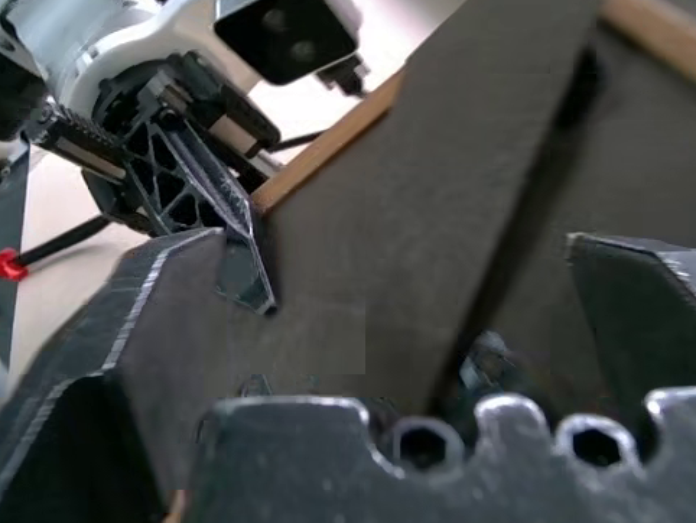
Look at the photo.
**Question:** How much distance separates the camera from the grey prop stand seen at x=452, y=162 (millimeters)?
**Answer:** 136

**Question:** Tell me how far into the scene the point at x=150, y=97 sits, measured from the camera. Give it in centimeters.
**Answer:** 17.3

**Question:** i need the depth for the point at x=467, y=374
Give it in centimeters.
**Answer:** 11.7

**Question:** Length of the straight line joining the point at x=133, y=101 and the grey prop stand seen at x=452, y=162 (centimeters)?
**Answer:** 10.7

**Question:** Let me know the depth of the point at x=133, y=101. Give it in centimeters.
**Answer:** 18.1

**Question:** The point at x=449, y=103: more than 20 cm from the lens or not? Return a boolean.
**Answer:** False

